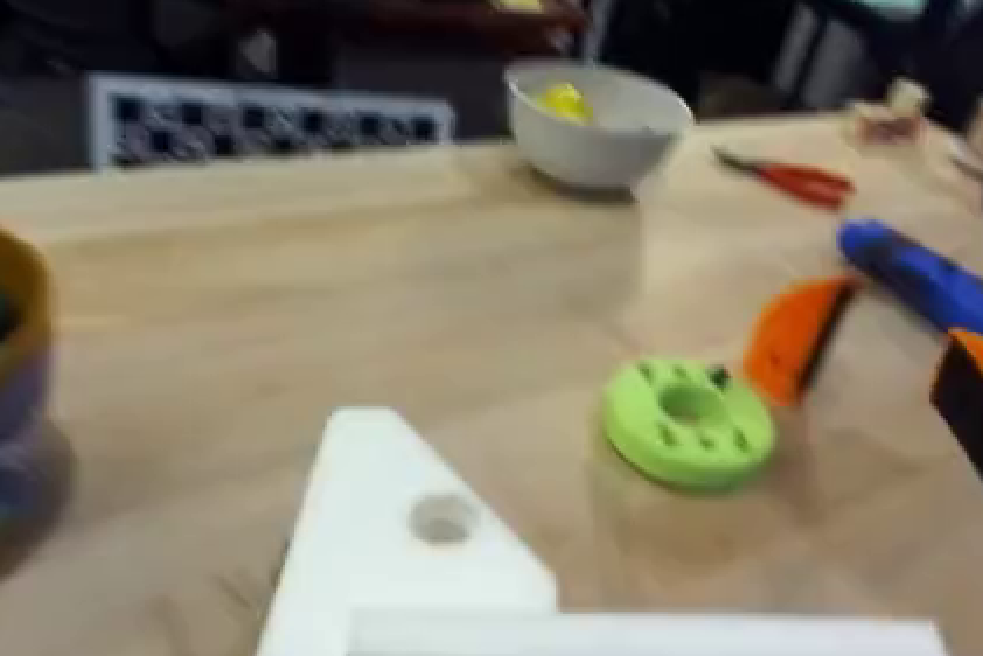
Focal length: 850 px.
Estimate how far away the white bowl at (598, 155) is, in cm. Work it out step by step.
Real size: about 12.8 cm
Edges: (510, 113), (673, 141)
Size in pixels = sqrt((673 - 510)^2 + (141 - 113)^2) = 165 px
Distance = focal length * real size / size in pixels = 850 * 12.8 / 165 = 65.9 cm
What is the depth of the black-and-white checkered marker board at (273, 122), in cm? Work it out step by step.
Real size: about 64.2 cm
Edges: (89, 122), (454, 122)
Size in pixels = 454 - 89 = 365 px
Distance = focal length * real size / size in pixels = 850 * 64.2 / 365 = 149.5 cm
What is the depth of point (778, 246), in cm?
67.9
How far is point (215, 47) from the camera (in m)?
2.15
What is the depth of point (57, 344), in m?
0.43
